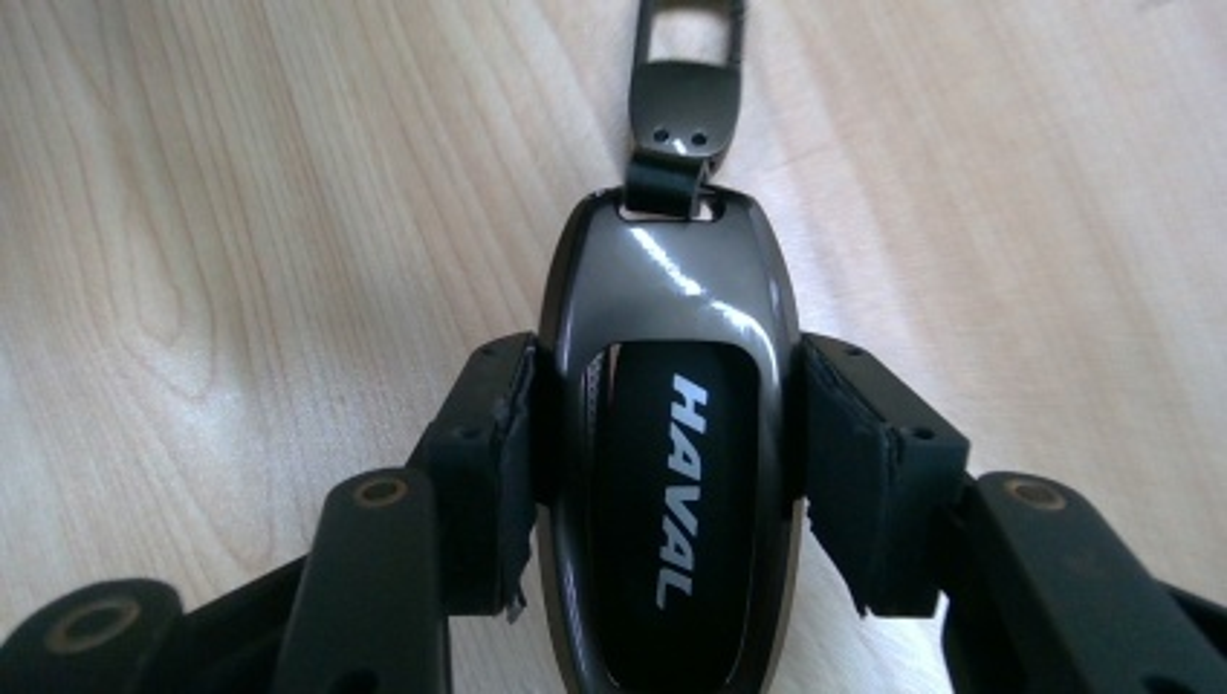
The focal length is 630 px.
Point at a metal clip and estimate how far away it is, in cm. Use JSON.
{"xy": [684, 93], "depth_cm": 11.8}
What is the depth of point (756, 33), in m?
0.127
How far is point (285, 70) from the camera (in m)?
0.131
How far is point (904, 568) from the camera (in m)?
0.070
